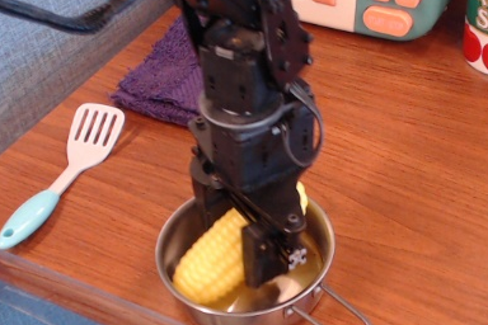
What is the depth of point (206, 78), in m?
0.355
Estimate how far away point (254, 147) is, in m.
0.375
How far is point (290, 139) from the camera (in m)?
0.387
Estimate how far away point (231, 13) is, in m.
0.298
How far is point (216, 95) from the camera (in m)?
0.360
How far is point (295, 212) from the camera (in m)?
0.381
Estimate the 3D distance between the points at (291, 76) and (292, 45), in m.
0.017
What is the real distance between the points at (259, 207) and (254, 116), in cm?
4.8
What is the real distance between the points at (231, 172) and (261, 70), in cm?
6.1
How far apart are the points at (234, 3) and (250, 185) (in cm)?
11.8
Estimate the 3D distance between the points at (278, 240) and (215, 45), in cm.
10.5
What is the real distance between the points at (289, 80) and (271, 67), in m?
0.021
